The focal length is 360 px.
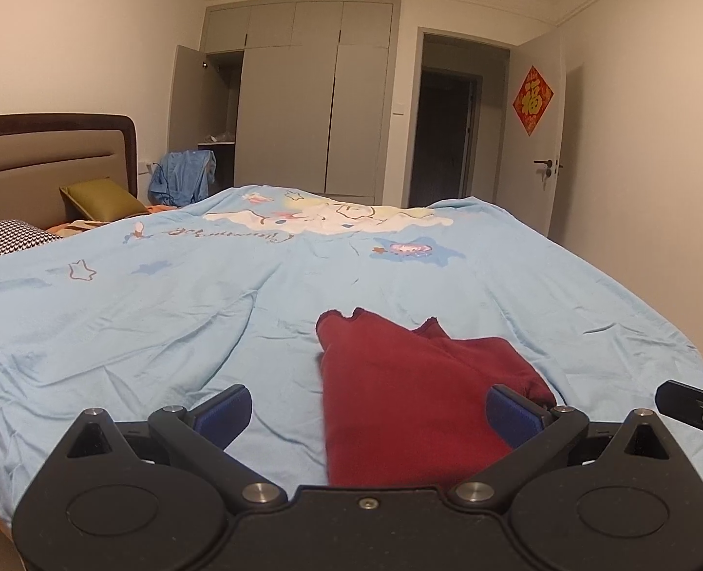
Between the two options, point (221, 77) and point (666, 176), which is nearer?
point (666, 176)

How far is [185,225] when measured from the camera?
1.141 m

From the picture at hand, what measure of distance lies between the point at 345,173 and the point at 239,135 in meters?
1.000

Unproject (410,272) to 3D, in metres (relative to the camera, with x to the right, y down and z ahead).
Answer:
(0.132, -0.029, 0.820)

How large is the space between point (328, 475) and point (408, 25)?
328.8 cm

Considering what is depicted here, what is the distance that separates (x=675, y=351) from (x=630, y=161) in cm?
182.2

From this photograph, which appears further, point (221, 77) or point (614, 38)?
point (221, 77)

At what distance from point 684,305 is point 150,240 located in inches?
87.87

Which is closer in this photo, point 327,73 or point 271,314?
point 271,314

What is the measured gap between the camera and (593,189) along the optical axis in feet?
6.820

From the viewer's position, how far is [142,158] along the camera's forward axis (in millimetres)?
2328

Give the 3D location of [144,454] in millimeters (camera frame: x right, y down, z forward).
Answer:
(-59, 47, 83)

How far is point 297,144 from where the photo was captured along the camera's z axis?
2.904 meters

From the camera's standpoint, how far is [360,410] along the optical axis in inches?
11.84

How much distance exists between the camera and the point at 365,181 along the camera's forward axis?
298.1 cm

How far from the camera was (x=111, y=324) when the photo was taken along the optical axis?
476 millimetres

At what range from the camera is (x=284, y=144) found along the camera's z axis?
2.909m

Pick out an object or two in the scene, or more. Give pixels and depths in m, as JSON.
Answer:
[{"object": "dark doorway", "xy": [445, 140], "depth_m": 4.251}, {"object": "dark red small garment", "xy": [408, 393], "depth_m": 0.326}, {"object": "light blue bed cover", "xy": [170, 315], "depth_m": 0.518}, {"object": "grey wardrobe", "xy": [311, 101], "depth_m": 2.780}]
